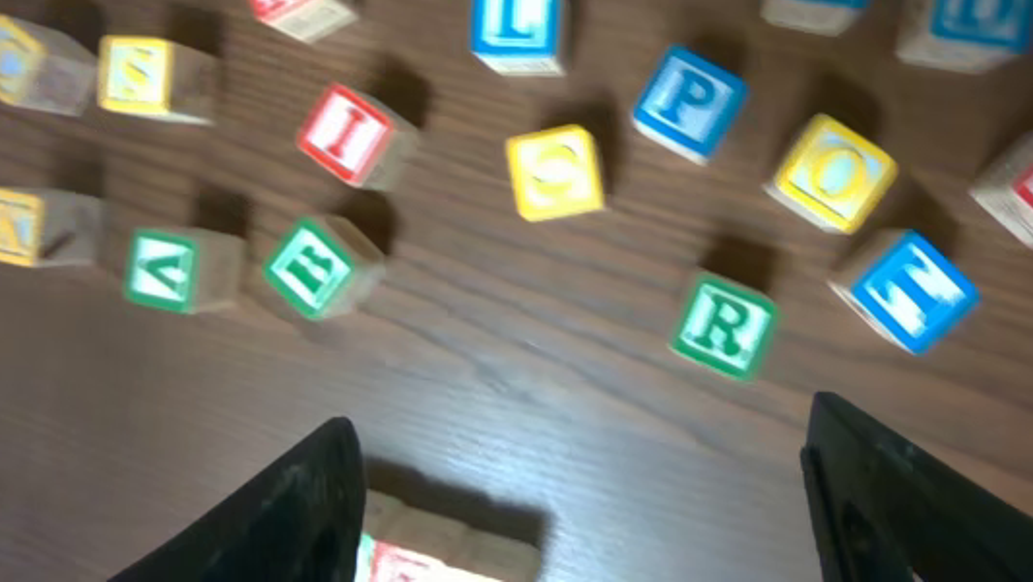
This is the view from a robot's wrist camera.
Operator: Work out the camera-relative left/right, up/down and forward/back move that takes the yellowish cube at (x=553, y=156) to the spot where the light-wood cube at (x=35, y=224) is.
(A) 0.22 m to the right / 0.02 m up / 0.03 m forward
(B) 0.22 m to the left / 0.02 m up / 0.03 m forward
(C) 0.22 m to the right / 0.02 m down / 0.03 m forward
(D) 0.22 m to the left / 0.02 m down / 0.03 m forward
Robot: D
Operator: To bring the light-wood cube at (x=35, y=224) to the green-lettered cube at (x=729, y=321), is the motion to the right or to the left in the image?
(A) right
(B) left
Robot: A
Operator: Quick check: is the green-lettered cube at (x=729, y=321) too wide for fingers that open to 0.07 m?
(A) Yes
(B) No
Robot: B
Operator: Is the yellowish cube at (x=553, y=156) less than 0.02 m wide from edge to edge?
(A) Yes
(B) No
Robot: B
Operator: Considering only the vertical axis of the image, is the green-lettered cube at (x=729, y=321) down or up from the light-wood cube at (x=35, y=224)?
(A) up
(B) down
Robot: B
